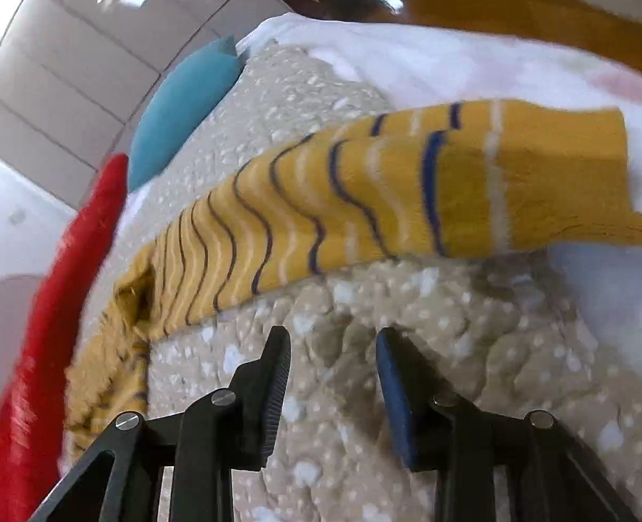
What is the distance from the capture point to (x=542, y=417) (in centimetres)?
6.4

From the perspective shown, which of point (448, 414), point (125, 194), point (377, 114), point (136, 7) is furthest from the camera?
point (136, 7)

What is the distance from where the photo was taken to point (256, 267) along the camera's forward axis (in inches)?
7.71

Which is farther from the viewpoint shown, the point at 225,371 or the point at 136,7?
the point at 136,7

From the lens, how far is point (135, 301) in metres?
0.31

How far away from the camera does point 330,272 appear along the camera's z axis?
16.5 cm

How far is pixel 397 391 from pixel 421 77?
0.661 feet

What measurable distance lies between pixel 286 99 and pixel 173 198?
0.27m

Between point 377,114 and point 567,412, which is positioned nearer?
point 567,412

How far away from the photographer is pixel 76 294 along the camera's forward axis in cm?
75.1

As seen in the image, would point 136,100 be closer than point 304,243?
No

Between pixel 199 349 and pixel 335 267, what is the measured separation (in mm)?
133

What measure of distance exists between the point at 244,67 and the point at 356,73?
1.677 feet

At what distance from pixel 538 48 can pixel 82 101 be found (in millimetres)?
2492

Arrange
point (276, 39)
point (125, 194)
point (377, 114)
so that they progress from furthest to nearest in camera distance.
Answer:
1. point (125, 194)
2. point (276, 39)
3. point (377, 114)

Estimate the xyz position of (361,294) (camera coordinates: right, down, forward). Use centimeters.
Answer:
(1.8, 1.5, 14.7)

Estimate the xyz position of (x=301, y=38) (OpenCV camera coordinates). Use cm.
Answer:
(-3.2, -32.9, 40.3)

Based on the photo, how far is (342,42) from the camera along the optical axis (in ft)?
0.96

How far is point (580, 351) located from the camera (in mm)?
76

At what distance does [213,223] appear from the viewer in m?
0.23

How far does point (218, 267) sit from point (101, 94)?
2284 mm

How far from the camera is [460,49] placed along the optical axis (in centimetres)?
17.5

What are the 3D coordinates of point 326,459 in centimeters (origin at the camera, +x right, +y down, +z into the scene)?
(0.2, 8.4, 11.9)
